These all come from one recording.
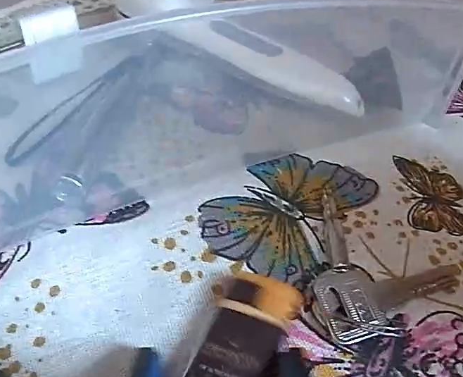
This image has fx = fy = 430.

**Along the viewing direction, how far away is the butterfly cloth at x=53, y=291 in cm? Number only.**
13.1

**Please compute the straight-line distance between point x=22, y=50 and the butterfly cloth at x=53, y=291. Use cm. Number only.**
7.8

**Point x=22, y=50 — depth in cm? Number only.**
9.5

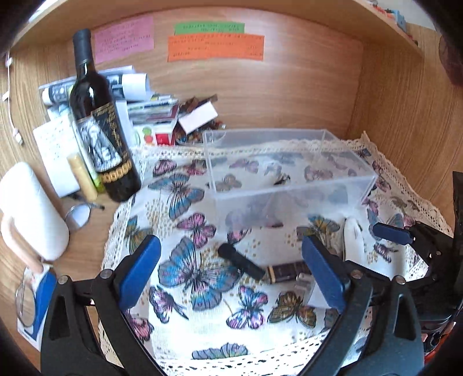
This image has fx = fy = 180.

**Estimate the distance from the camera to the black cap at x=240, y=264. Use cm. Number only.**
18.1

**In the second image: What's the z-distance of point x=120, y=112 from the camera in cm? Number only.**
22.5

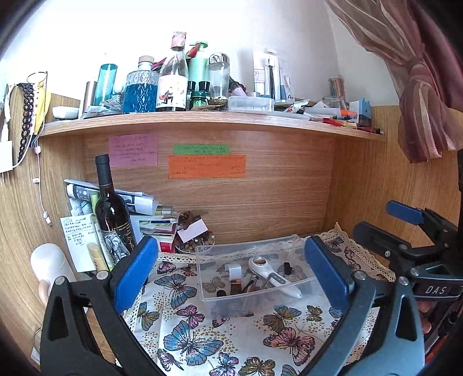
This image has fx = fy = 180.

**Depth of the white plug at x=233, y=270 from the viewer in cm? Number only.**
35.8

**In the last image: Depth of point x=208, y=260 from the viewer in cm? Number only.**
41.8

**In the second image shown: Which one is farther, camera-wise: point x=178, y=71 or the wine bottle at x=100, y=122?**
point x=178, y=71

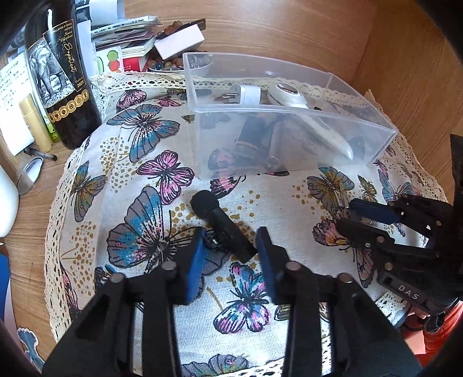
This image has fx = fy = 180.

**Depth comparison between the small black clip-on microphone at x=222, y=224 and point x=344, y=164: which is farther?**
point x=344, y=164

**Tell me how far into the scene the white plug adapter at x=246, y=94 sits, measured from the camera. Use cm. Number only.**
19.9

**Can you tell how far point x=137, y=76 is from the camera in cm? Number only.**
18.8

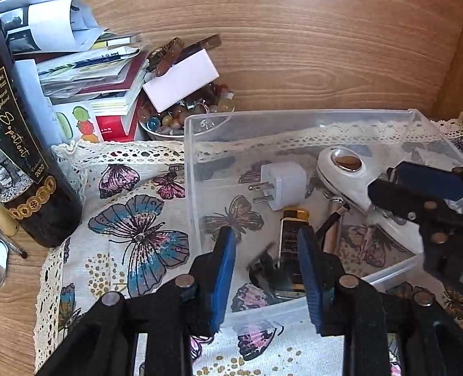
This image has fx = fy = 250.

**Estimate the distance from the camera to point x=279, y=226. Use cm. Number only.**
21.1

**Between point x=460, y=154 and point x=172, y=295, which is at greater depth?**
point x=460, y=154

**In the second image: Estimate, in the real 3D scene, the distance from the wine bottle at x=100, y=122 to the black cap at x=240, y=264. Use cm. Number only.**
25.3

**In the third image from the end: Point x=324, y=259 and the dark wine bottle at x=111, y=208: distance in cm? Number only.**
32.5

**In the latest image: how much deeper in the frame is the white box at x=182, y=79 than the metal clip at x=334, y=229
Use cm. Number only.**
3.4

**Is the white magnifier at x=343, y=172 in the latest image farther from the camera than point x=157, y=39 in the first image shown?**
yep

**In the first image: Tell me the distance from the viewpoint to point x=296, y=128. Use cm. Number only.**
17.3

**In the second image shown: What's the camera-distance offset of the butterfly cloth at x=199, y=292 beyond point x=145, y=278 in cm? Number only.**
8.4

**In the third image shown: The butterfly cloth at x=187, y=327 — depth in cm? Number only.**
23.5

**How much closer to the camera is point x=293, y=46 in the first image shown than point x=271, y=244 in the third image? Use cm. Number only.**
34.4

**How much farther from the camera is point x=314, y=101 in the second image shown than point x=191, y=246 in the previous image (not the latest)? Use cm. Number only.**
31.0

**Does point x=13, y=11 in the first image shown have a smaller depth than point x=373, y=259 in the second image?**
nope

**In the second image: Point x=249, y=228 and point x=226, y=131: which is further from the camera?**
point x=226, y=131

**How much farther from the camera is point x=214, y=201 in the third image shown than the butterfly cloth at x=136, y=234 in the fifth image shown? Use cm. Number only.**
30.0

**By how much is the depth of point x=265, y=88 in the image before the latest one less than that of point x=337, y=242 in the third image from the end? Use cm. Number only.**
19.4

